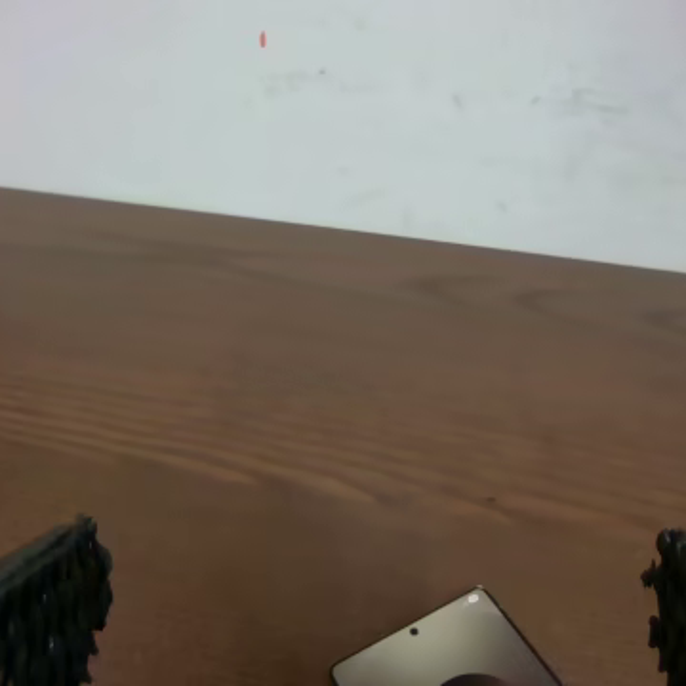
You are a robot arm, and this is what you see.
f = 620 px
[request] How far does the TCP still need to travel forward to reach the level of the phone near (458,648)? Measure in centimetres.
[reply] 9.6
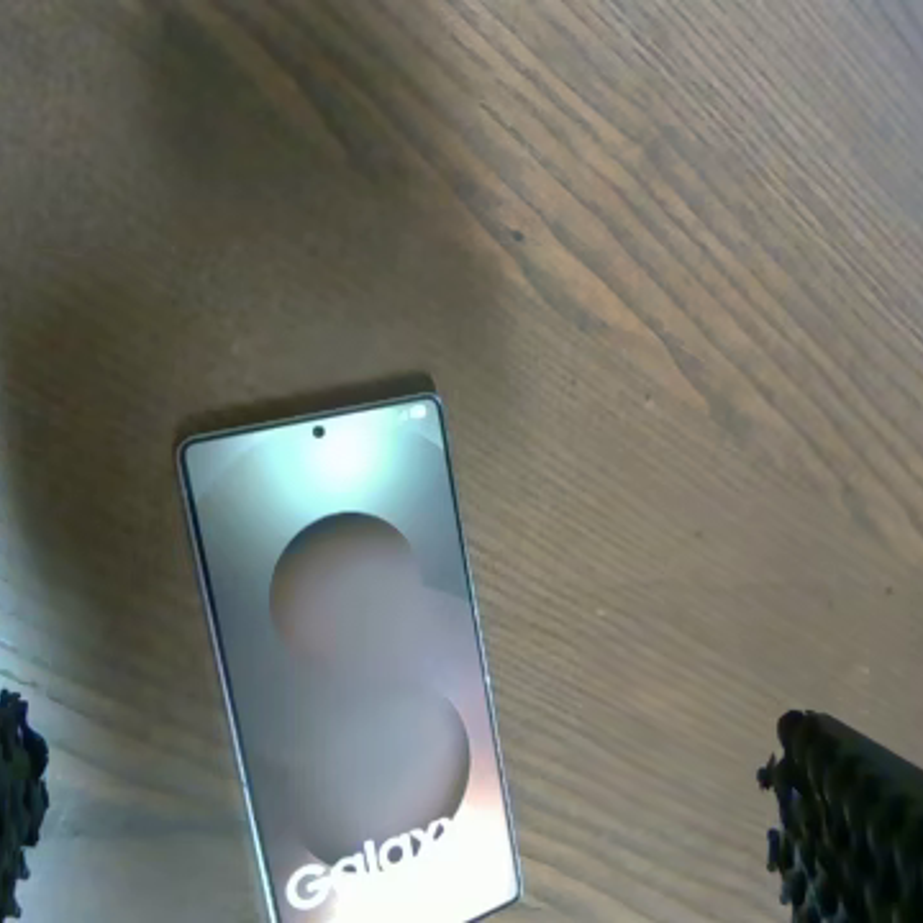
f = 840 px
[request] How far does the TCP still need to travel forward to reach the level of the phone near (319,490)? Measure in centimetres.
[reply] 13.3
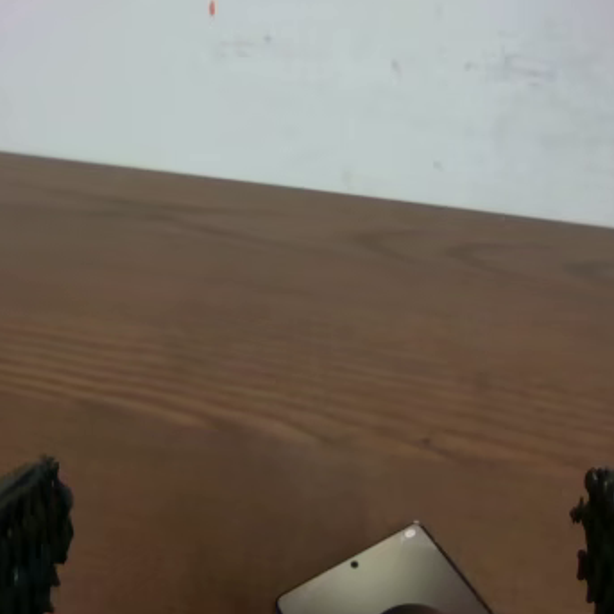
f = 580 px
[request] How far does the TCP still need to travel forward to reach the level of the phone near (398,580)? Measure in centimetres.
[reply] 9.6
